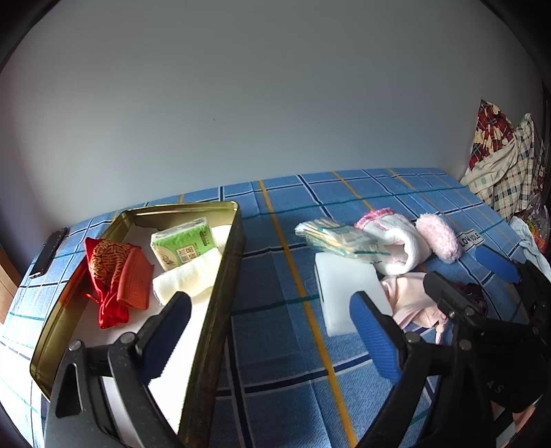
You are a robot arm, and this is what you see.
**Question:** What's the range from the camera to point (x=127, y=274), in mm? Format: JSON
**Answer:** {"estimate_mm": 189}

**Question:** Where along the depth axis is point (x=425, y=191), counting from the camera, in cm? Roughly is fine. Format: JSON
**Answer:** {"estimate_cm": 36}

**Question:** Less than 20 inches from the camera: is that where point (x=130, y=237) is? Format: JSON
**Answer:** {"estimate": true}

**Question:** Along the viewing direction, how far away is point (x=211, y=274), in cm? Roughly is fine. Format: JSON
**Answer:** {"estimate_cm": 20}

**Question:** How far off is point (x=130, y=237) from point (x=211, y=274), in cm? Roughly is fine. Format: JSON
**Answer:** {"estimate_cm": 18}

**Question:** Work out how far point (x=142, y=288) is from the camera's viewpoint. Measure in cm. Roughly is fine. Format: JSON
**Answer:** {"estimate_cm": 20}

